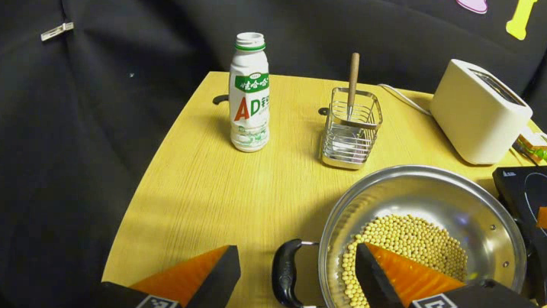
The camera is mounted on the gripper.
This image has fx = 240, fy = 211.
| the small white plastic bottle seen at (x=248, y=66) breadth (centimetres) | 5.4 |
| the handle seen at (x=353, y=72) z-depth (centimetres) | 38.3 |
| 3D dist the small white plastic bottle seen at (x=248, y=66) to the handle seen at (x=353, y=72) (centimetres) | 17.9 |
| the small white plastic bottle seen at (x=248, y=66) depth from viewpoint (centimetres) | 29.7 |
